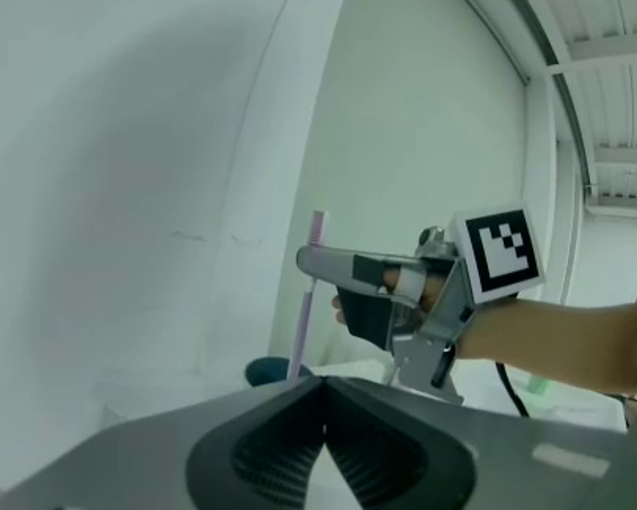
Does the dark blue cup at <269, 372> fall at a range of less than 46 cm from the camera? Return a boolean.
True
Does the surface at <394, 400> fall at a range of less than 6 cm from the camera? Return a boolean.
False
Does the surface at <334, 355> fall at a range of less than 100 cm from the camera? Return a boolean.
True
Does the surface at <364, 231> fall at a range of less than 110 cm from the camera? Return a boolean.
True
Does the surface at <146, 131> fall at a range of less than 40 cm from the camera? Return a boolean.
True
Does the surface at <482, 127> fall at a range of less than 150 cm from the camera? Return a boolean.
True
